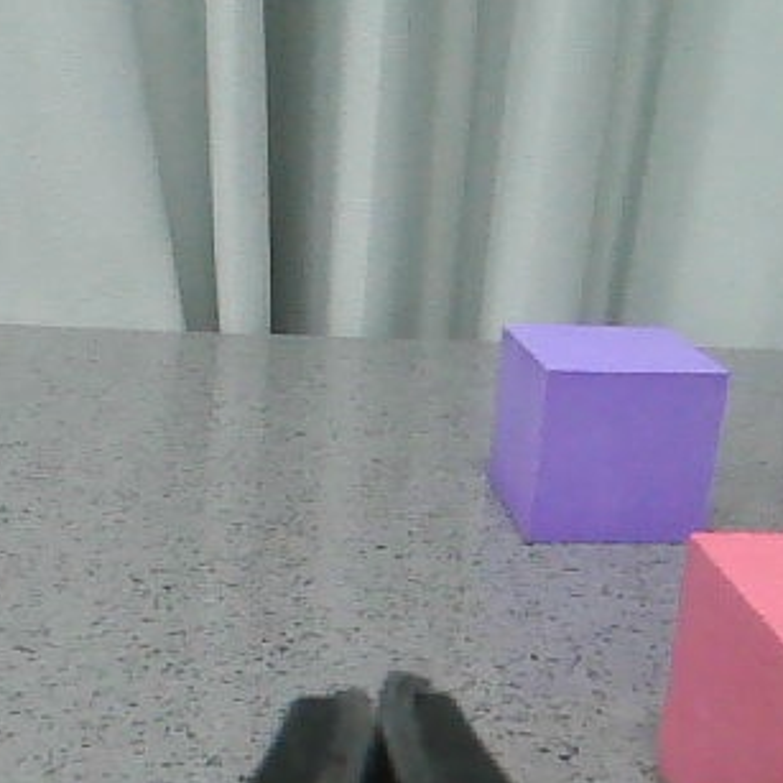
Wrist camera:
Tell me how wide the purple cube is. A rough figure will do. Write numbers in words. Answer: seventy-seven millimetres
What's the depth of the purple cube in this frame? A rough figure will do. Write numbers in words. Answer: four hundred millimetres
